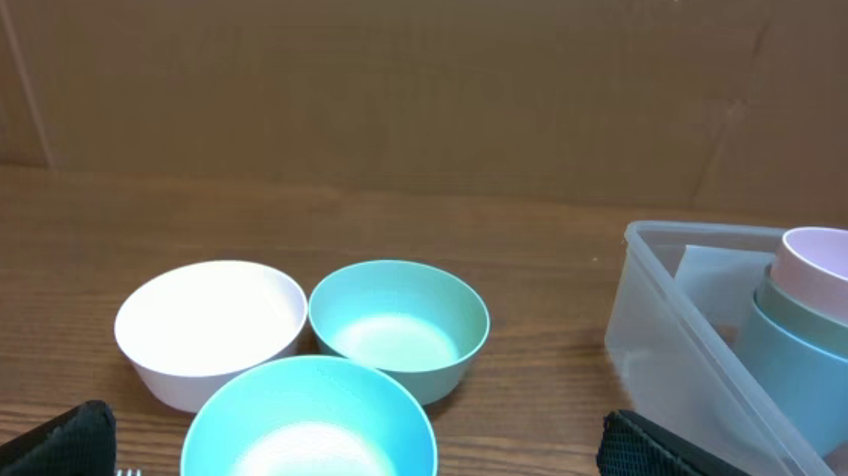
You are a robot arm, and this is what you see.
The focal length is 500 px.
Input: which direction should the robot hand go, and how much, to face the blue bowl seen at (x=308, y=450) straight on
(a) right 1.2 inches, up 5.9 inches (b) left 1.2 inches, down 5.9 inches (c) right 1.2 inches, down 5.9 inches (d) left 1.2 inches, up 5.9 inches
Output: b
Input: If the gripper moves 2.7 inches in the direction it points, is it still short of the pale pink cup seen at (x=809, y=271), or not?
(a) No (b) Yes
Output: b
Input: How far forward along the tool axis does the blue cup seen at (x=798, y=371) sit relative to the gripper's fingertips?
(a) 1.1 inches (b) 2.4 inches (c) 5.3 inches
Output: c
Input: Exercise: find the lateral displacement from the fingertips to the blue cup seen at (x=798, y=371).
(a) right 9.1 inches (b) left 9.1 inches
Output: a
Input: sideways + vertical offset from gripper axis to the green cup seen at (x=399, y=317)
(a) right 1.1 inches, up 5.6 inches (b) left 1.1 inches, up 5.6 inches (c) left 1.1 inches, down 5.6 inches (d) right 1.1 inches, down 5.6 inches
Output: d
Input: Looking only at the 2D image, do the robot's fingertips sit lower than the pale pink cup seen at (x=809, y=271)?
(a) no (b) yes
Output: b
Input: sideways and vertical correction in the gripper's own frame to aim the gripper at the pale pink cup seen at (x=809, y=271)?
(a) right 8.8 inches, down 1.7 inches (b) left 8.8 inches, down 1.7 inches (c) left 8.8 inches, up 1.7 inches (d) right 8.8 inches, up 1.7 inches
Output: a
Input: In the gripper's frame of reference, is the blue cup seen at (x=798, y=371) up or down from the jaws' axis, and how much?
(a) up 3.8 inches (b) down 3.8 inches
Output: b
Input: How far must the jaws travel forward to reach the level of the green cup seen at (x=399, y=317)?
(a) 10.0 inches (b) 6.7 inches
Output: a
